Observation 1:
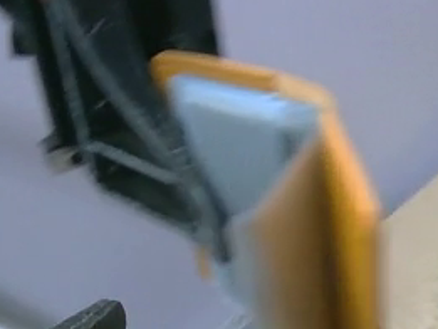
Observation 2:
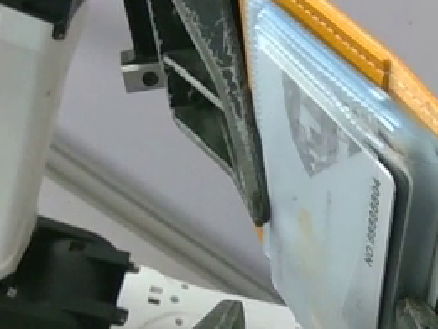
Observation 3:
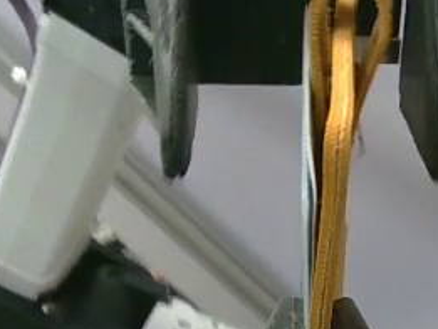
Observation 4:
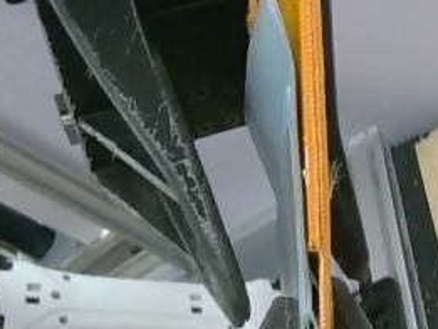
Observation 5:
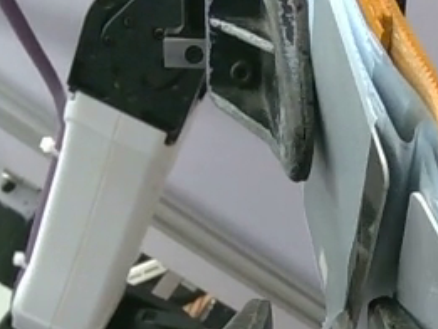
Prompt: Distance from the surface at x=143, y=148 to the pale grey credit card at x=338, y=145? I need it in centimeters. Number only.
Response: 22.7

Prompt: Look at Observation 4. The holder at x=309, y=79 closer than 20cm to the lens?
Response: Yes.

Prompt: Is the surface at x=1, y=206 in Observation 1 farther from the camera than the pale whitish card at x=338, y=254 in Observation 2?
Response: Yes.

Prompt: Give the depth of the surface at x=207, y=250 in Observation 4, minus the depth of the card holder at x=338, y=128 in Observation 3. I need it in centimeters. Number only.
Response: 6.5

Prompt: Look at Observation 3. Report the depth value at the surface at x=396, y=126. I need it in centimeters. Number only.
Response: 64.2

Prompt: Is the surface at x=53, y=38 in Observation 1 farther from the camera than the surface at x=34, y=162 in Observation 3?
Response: No.

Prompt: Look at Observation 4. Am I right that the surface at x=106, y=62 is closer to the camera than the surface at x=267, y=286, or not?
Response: Yes.

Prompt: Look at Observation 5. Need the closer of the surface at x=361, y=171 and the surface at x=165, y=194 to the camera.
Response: surface at x=361, y=171

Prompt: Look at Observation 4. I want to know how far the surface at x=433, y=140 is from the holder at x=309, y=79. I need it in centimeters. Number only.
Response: 59.0

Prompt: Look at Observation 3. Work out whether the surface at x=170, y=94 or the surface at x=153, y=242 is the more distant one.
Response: surface at x=153, y=242

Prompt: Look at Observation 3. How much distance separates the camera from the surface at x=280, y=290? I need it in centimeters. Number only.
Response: 81.0

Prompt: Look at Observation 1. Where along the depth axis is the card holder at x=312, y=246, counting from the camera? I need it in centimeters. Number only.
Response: 17.7

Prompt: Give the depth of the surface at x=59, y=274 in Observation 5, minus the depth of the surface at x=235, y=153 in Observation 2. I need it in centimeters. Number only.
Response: 20.4

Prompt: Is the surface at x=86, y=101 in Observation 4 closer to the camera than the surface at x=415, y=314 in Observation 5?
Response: No.

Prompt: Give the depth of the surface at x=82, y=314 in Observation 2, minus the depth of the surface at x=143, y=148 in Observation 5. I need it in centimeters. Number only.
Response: 7.3

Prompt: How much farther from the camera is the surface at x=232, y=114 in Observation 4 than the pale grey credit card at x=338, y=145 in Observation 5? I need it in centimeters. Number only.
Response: 10.0

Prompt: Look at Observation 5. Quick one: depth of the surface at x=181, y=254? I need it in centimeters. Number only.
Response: 79.3

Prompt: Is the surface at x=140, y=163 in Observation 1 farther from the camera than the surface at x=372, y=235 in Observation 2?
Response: Yes.

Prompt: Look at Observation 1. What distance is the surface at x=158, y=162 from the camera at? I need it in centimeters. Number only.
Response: 26.5

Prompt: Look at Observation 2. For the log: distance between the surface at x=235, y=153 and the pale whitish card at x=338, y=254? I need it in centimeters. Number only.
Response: 5.5

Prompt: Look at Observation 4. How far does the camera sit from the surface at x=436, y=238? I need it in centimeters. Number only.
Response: 60.2

